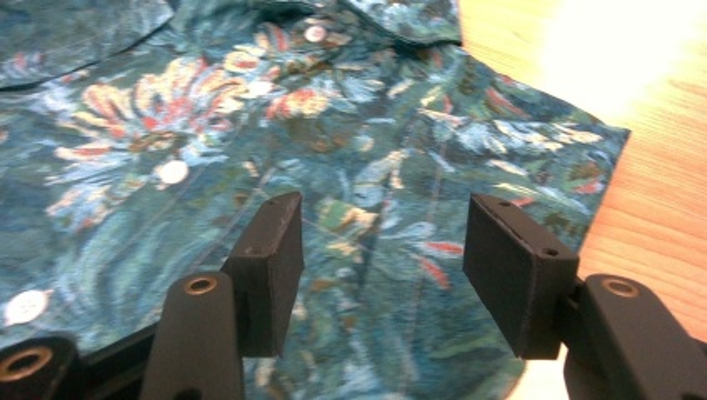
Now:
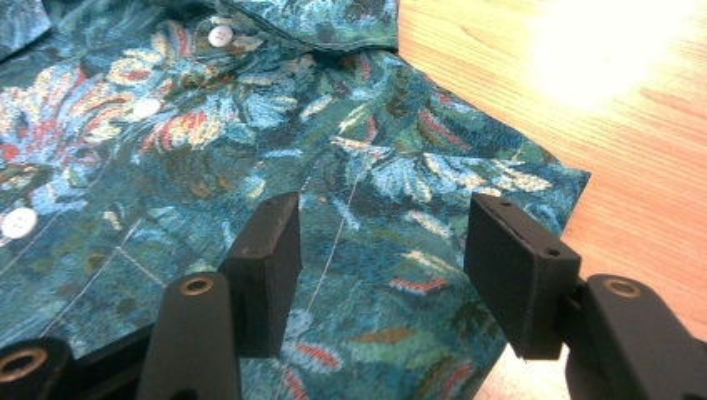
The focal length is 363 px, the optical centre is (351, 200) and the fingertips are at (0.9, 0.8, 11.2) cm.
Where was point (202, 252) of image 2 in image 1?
[325, 193]
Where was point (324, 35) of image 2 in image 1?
[405, 32]
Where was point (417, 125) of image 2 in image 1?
[485, 101]
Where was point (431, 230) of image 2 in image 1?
[510, 172]
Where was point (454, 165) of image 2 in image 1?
[520, 128]
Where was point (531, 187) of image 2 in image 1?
[586, 140]
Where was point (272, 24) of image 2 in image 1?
[371, 20]
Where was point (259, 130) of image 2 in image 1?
[358, 104]
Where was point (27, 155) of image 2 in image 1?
[165, 125]
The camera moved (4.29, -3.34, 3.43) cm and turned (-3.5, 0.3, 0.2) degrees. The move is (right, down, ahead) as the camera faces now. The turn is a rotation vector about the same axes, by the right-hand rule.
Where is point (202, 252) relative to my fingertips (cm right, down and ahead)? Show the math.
In image 1: (325, 193)
Lens distortion: small
Without the rotation = (325, 193) rotated by (3.5, -0.3, -0.2) degrees = (323, 171)
Parallax in x = 323 - 202 = 121 px
Pixels from centre = 323 - 351 = -28 px
Depth = (focal length · move right - pixels from centre · move ahead) / parallax = (363 · 4.29 - (-28) · 3.43) / 121 = (1557.27 - (-96.04)) / 121 = 1653.31 / 121 = 13.7 cm
Right of the camera = (x - centre x) · depth / focal length = (202 - 351) · 13.7 / 363 = -5.6 cm
Down from the camera = (y - centre y) · depth / focal length = (252 - 200) · 13.7 / 363 = 2.0 cm
Offset = (right, down, depth) - fingertips = (-5.6, 2.0, 13.7) - (0.9, 0.8, 11.2) = (-6.5, 1.2, 2.5) cm
Between the fingers? no
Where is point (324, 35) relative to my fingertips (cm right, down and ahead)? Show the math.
In image 1: (405, 32)
Lens distortion: small
Without the rotation = (405, 32) rotated by (3.5, -0.3, -0.2) degrees = (404, 4)
Parallax in x = 404 - 324 = 80 px
Pixels from centre = 404 - 351 = 53 px
Depth = (focal length · move right - pixels from centre · move ahead) / parallax = (363 · 4.29 - 53 · 3.43) / 80 = (1557.27 - 181.79) / 80 = 1375.48 / 80 = 17.2 cm
Right of the camera = (x - centre x) · depth / focal length = (324 - 351) · 17.2 / 363 = -1.3 cm
Down from the camera = (y - centre y) · depth / focal length = (35 - 200) · 17.2 / 363 = -7.8 cm
Offset = (right, down, depth) - fingertips = (-1.3, -7.8, 17.2) - (0.9, 0.8, 11.2) = (-2.2, -8.6, 6.0) cm
Between the fingers? no
